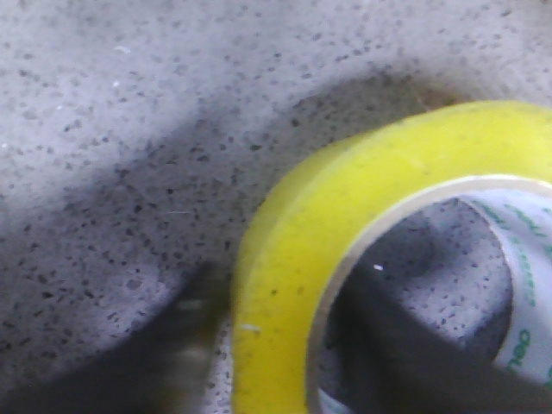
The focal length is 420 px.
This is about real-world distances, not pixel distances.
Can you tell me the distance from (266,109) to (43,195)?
0.067 metres

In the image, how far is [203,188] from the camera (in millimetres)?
124

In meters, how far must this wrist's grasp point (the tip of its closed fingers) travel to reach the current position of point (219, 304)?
0.015

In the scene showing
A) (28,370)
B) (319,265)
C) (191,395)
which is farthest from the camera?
(28,370)

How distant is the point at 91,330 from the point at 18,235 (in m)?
0.033

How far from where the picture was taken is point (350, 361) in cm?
11.1

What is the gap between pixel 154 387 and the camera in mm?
66

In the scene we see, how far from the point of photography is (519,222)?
0.116 meters

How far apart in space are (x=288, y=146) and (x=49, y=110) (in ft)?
0.220

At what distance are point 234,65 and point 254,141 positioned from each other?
22 millimetres

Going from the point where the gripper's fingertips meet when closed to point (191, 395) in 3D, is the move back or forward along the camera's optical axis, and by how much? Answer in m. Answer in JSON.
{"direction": "back", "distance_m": 0.019}

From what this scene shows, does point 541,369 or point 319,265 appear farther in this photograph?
point 541,369

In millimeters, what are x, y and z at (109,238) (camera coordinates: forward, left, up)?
(121, 48, -14)

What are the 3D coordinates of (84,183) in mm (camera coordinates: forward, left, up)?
(120, 54, 2)

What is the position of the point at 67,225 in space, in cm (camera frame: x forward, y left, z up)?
(12.0, 5.8, -1.0)

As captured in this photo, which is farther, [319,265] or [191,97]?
[191,97]

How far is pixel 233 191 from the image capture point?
12.5cm

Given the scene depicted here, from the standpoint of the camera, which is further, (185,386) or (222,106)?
(222,106)

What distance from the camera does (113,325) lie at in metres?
0.122

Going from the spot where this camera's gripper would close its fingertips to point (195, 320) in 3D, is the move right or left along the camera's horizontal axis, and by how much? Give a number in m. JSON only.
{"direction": "left", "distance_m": 0.018}

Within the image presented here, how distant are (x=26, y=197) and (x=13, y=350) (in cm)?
4.3

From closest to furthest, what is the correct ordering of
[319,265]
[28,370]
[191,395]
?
[319,265] → [191,395] → [28,370]

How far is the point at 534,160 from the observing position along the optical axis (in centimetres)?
8.1

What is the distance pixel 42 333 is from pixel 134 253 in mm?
33

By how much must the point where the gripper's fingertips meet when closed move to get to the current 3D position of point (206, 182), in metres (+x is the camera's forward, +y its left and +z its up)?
(0.007, 0.020, 0.035)

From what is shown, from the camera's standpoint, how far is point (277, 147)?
0.126 meters

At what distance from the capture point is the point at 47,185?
119mm
